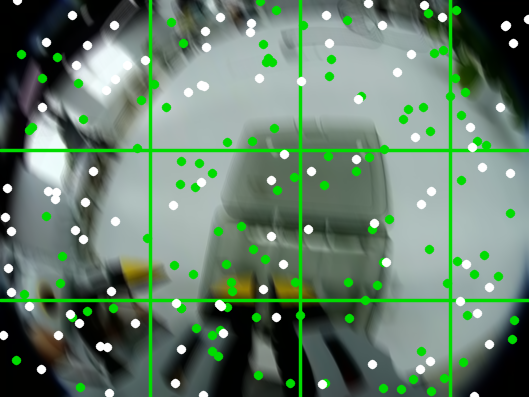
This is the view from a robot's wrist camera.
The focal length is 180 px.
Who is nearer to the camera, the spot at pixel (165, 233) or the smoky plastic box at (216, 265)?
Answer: the smoky plastic box at (216, 265)
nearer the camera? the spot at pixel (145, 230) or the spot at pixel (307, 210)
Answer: the spot at pixel (307, 210)
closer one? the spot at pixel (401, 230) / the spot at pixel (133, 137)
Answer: the spot at pixel (401, 230)
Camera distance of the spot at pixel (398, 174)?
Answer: 16.6 cm
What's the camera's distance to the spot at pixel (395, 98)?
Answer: 19.3 cm
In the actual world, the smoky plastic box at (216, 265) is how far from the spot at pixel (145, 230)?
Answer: 21.5 cm
